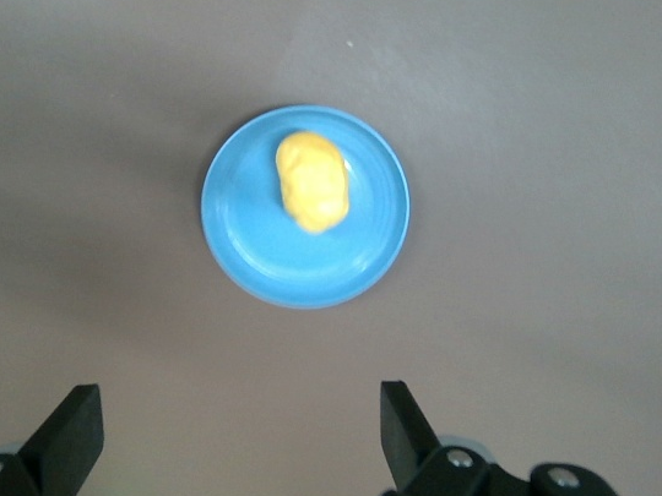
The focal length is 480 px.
Q1. left shift needed to align gripper with the yellow potato? Return a boolean.
A1. False

Q2. What about the light-blue plate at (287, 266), within 0.75 m of the jaw tips? Return a boolean.
A2. True

Q3. Work out whether, in its camera frame, the gripper shifts up or down to point straight at the yellow potato.
A3. up

Q4. Compute the distance along the gripper's forward axis from the finger tips to the yellow potato. Measure in m.
A4. 0.258

